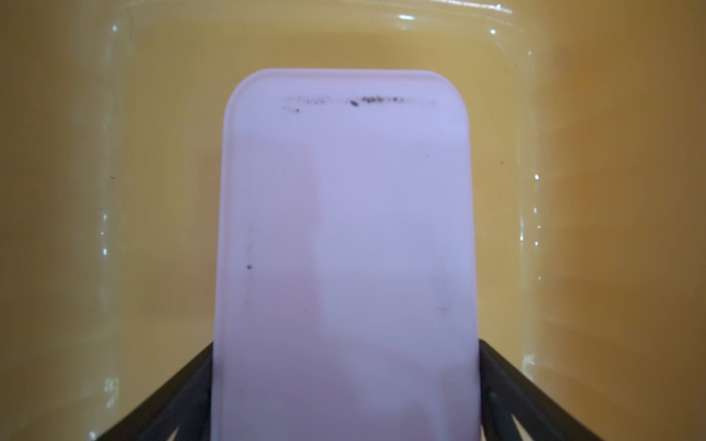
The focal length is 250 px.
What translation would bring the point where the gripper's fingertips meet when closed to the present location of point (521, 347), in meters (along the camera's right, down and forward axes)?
(0.086, 0.012, 0.028)

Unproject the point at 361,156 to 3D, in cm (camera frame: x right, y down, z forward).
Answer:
(0.3, -1.7, 7.7)

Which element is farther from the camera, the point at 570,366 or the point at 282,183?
the point at 570,366

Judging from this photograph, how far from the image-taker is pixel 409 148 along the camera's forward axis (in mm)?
78

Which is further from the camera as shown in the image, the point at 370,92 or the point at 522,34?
the point at 522,34

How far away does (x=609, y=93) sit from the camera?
0.100 metres

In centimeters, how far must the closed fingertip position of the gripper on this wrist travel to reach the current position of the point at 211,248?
7.3

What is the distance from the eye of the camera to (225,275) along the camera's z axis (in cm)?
7.7

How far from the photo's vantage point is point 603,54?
0.101m

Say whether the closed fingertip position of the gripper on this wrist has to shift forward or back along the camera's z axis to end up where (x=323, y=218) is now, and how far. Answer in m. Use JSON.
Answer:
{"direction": "back", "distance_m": 0.018}

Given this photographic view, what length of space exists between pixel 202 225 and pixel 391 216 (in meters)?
0.085

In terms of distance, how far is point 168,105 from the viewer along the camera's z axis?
0.106 meters

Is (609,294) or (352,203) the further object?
(609,294)

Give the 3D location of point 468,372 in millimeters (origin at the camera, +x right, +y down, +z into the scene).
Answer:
(38, 47, 79)

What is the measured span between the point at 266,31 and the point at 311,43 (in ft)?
0.065

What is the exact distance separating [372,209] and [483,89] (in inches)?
3.54

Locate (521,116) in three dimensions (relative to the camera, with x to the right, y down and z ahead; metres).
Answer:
(0.084, -0.045, 0.122)

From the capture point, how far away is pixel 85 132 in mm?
103

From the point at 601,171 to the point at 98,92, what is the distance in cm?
21.2

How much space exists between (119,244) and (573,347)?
209 millimetres

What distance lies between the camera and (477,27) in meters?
0.116

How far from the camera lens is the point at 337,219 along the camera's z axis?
3.05 inches

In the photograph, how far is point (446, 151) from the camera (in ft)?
0.258

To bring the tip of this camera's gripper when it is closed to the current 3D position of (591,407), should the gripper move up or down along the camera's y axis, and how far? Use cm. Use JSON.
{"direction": "down", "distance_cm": 2.8}
